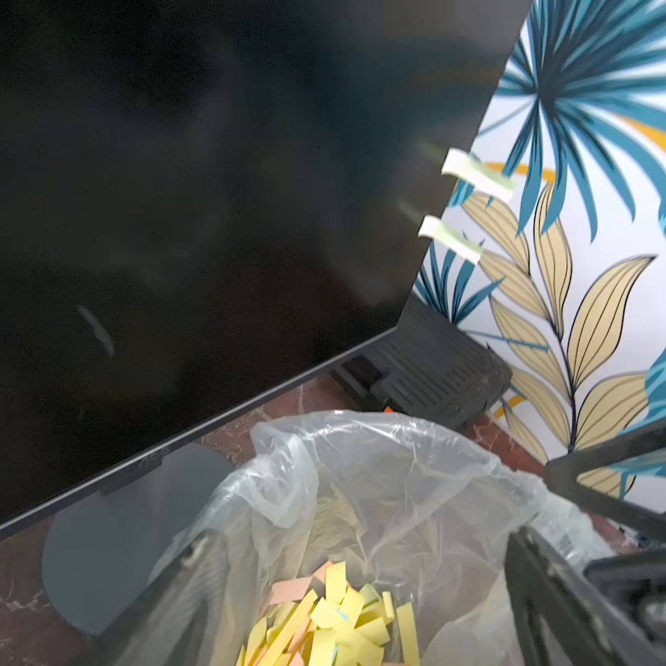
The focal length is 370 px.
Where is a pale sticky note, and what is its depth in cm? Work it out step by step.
Pixel: (460, 165)
Edge pixels: (446, 158), (513, 192)
Span in pixels = sqrt((513 - 446)^2 + (192 - 158)^2) = 75 px
Real span ≈ 6.9 cm
Depth = focal length * real span / span in pixels = 370 * 6.9 / 75 = 34.0 cm
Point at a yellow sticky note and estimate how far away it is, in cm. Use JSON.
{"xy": [405, 616], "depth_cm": 33.2}
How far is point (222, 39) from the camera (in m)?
0.17
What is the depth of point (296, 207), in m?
0.25
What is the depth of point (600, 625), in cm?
6.3
